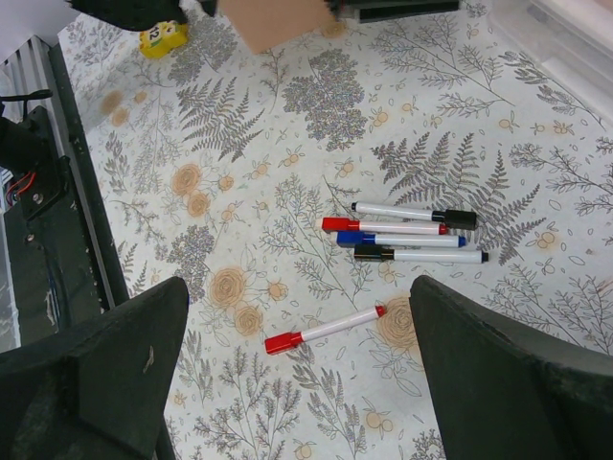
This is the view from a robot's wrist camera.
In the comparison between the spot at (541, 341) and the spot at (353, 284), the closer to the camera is the spot at (541, 341).
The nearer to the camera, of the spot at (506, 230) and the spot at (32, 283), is the spot at (506, 230).
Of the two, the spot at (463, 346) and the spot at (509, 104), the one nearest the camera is the spot at (463, 346).
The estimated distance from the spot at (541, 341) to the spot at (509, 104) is 32.7 cm.
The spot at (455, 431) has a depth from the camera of 10.8 cm.
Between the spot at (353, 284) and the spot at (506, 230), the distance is 12.8 cm.
